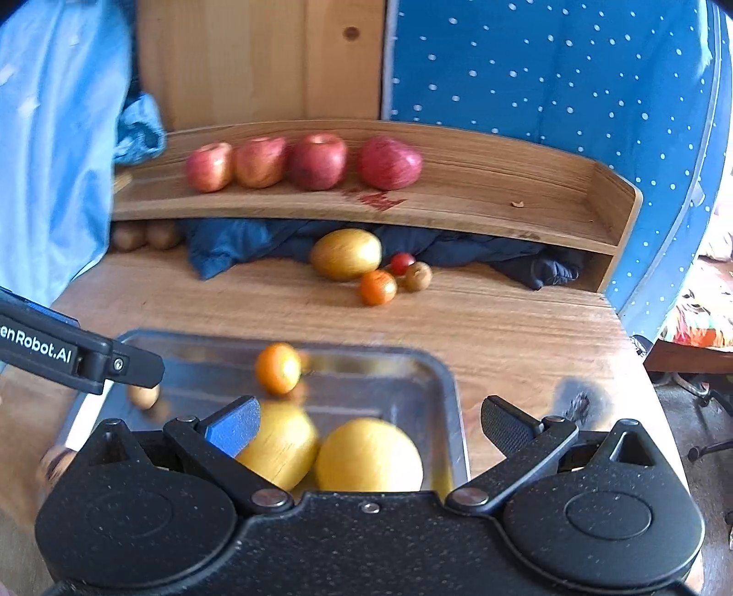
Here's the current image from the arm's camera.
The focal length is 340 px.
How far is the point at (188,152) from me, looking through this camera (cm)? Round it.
approximately 38 centimeters
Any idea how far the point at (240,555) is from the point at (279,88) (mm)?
approximately 454 millimeters
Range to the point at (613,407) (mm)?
approximately 237 millimeters
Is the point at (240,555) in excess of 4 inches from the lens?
no
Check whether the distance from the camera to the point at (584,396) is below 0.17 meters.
no
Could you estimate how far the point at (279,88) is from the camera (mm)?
approximately 348 millimeters
